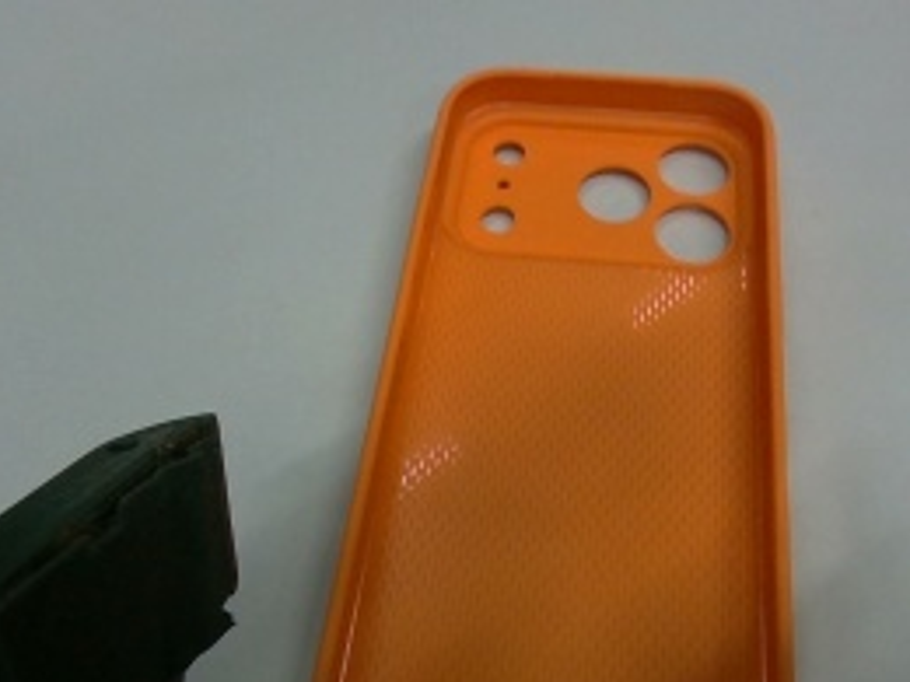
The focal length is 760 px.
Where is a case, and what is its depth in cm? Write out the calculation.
Pixel: (582, 473)
Edges: (364, 433), (787, 461)
Apparent size = sqrt((787 - 364)^2 + (461 - 433)^2) = 424 px
Actual size ≈ 7.7 cm
Distance from the camera = focal length * actual size / apparent size = 760 * 7.7 / 424 = 13.8 cm
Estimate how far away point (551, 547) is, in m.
0.137
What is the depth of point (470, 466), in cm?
14.4
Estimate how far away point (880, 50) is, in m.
0.200
